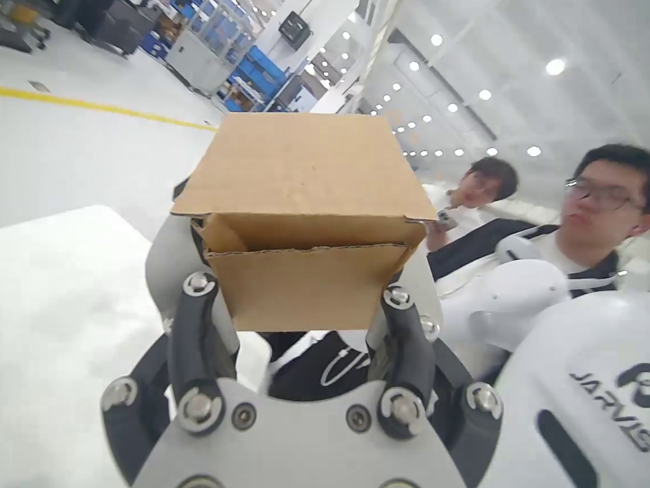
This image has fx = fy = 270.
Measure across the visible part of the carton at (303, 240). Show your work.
True size ≈ 10.4 cm
Opposite edges: (302, 113), (304, 329)
Size in pixels = √((304 − 302)² + (329 − 113)²) = 216 px
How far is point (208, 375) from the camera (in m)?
0.067
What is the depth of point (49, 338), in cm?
39.9
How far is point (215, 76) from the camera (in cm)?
536.8
